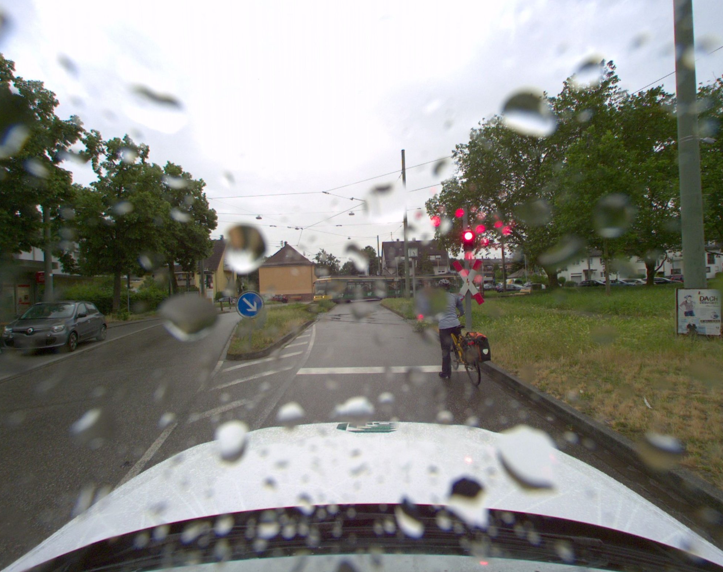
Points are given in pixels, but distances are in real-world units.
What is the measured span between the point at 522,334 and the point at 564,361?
43.1 inches

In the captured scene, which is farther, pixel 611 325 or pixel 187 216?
pixel 187 216

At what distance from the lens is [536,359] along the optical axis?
6439mm

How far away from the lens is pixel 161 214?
22.3 metres

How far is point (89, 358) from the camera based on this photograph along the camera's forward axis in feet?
32.4

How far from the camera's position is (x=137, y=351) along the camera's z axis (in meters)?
10.5

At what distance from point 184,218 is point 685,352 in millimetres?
31158

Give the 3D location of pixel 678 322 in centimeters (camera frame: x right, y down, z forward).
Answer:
(612, 70, 689)

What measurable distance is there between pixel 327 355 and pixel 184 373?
127 inches

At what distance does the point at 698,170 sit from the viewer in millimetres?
6849

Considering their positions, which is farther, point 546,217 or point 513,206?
point 513,206

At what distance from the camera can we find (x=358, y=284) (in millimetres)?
45006

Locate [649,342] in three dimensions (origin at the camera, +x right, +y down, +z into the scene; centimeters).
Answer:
(524, 101, 650)

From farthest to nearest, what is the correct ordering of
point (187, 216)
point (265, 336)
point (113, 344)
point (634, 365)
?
point (187, 216)
point (113, 344)
point (265, 336)
point (634, 365)

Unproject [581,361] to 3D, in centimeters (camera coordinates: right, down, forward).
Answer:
(371, 127, 603)

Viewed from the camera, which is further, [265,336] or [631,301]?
[631,301]

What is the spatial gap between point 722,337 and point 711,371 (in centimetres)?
202

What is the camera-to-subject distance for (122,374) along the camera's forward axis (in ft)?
23.5

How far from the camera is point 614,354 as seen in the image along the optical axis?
612cm

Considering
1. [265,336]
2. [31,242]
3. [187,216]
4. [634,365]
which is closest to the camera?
[634,365]

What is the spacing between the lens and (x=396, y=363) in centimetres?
713

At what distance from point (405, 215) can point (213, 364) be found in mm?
20496

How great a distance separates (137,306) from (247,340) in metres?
27.5
